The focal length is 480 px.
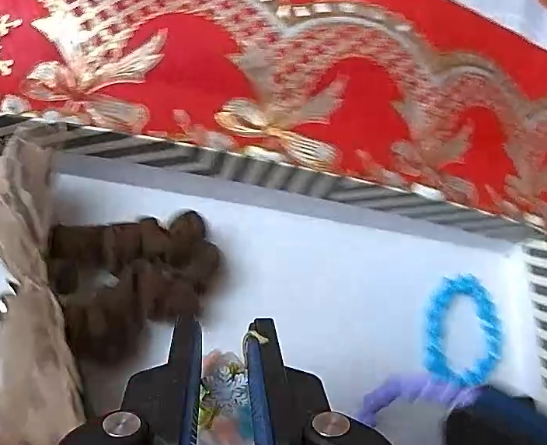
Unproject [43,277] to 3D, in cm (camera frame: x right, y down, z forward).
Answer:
(-7.9, 1.9, 15.1)

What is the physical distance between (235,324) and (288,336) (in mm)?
25

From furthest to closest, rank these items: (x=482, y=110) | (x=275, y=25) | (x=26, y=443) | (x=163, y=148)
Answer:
(x=482, y=110), (x=275, y=25), (x=163, y=148), (x=26, y=443)

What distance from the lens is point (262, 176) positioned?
21.2 centimetres

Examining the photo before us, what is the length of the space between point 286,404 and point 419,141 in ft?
0.809

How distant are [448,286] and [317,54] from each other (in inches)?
5.97

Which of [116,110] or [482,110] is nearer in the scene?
[116,110]

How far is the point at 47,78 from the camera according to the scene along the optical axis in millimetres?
222

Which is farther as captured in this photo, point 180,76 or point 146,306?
point 180,76

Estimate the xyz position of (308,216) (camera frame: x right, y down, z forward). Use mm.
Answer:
(17, -3, 241)

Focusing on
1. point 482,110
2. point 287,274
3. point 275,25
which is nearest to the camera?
point 287,274

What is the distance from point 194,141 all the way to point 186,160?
44 mm

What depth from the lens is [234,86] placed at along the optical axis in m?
0.254

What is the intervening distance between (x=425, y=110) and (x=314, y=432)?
26.5cm

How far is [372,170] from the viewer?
0.279 m

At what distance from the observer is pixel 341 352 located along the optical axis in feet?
0.715

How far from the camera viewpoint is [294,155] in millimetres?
261

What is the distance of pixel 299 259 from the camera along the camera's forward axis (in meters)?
0.230

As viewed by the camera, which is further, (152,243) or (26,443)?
(152,243)

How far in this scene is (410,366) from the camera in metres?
0.228

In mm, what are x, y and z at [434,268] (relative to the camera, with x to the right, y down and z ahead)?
(91, 25, 260)

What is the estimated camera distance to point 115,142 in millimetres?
187

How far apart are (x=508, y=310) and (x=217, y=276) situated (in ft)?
0.605
